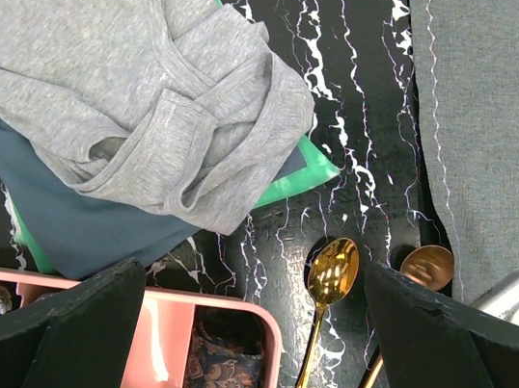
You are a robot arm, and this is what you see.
Laterally, the lighter grey cloth near column 146, row 101 lies away from the gripper tips by 8.9 cm to the left.
Relative to the end effector, the pink tray near column 166, row 355 falls on the left.
Depth-wise, along the approach, the lighter grey cloth near column 146, row 101 lies in front of the fingers by 17.6 cm.
Straight-line range from the fingertips to the gold spoon near column 330, row 271: 18.8 cm.
To be level with the pink tray near column 166, row 355, the gripper must still advance 4.0 cm.
The TCP must translate sideways to align with the green sheet near column 314, row 171, by 4.6 cm to the right.
